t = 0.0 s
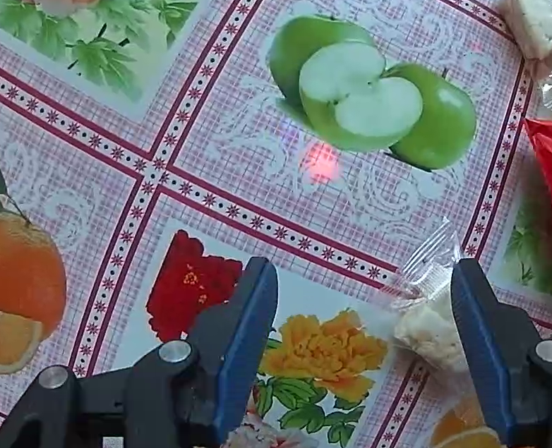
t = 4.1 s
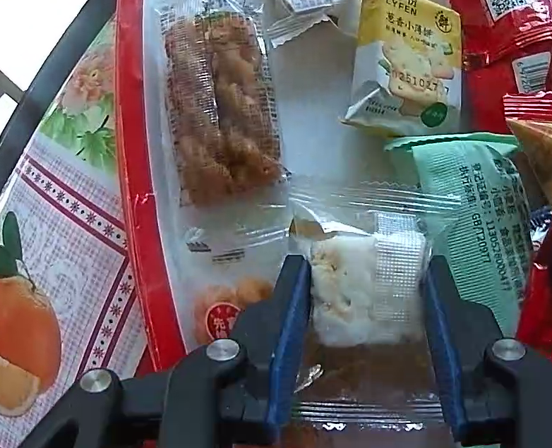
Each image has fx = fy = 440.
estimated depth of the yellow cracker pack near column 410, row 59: 0.134 m
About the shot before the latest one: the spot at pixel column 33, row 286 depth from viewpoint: 0.140 m
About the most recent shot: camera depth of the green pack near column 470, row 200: 0.121 m
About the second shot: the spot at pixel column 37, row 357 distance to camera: 0.150 m
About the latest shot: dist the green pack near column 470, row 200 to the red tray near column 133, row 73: 0.116 m
